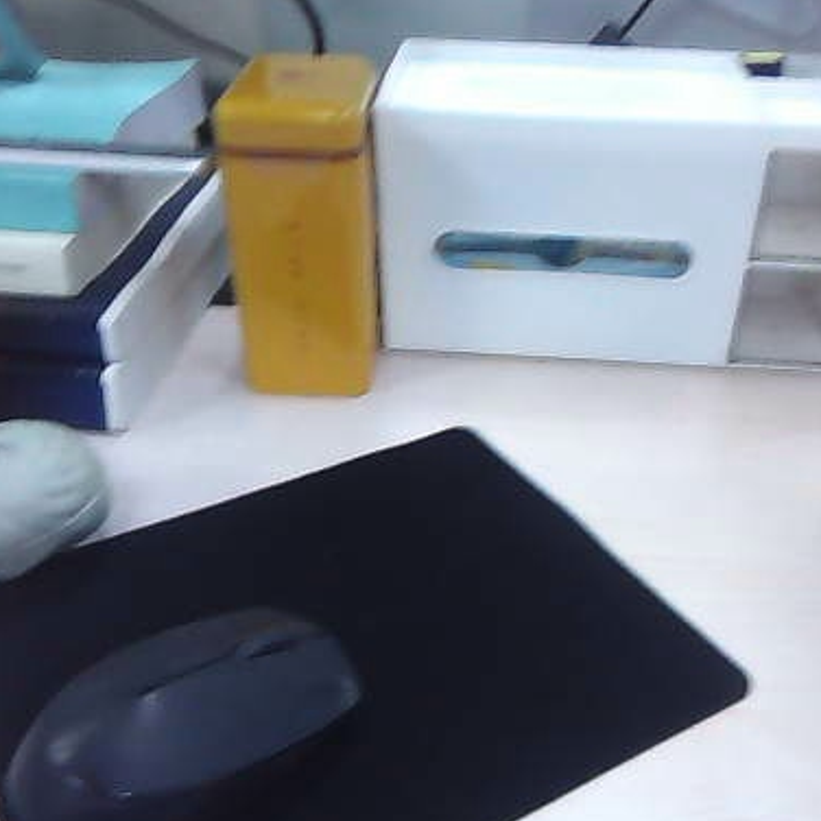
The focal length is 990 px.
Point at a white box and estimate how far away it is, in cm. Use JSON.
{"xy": [584, 201], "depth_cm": 45.0}
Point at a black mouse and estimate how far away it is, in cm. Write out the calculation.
Location: (156, 743)
Edge pixels: (17, 820), (337, 641)
Apparent span = √((337 - 17)² + (820 - 641)²) = 367 px
Real span ≈ 9.8 cm
Distance = focal length × real span / apparent span = 990 × 9.8 / 367 = 26.4 cm
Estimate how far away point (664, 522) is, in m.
0.395
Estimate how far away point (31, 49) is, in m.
0.535
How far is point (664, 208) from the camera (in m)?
0.449
